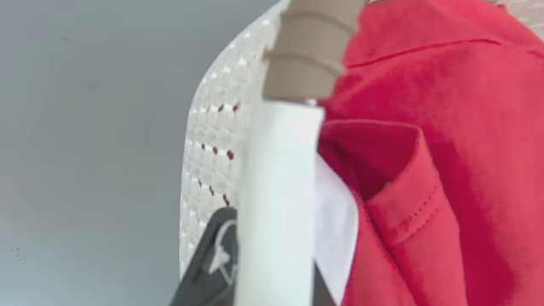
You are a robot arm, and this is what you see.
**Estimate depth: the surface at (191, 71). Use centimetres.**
35.9

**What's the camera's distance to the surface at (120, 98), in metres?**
0.341

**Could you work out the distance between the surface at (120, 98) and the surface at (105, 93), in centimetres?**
1.2

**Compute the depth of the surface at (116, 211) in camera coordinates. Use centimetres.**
33.4

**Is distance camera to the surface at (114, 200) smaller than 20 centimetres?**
No.

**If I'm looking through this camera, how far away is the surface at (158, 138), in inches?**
13.8

